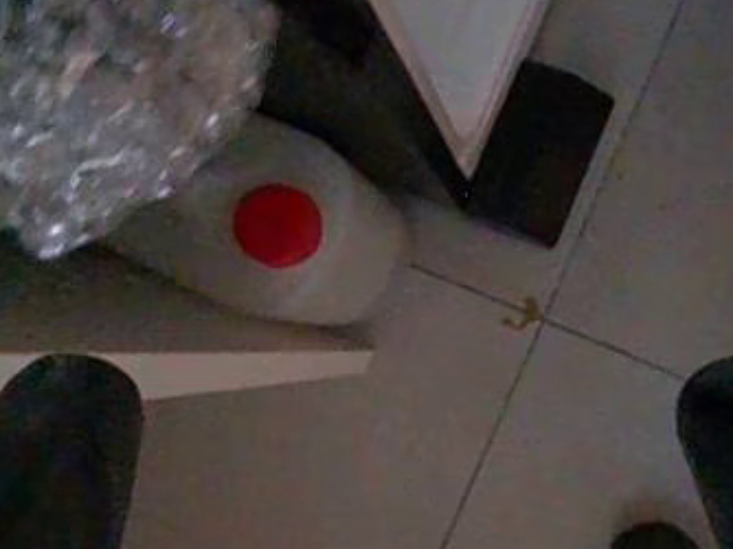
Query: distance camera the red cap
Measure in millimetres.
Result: Roughly 489 mm.
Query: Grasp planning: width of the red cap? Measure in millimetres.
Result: That'd be about 51 mm.
